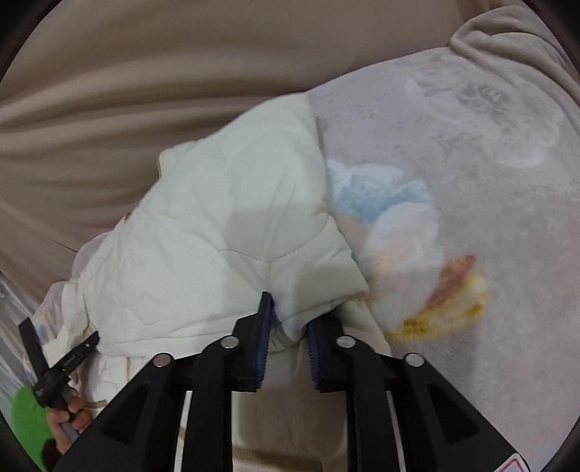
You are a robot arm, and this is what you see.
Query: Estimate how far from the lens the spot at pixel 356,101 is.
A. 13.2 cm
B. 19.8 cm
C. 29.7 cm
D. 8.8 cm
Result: B
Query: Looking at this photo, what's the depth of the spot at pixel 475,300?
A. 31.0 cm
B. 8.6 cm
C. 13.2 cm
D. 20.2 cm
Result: B
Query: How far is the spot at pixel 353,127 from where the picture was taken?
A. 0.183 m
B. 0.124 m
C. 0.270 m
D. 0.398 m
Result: A
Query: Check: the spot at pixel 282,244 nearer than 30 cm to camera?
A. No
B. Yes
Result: B
